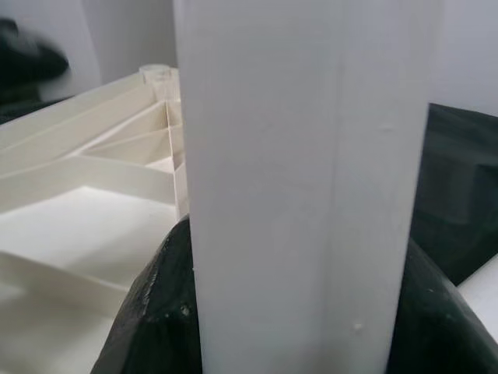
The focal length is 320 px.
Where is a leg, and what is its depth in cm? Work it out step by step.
Pixel: (303, 195)
Edges: (189, 187), (415, 187)
Size in pixels = 415 - 189 = 226 px
Actual size ≈ 4.0 cm
Depth = focal length × actual size / size in pixels = 320 × 4.0 / 226 = 5.7 cm
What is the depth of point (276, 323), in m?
0.057
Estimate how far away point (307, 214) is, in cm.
5.4
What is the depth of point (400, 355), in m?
0.060
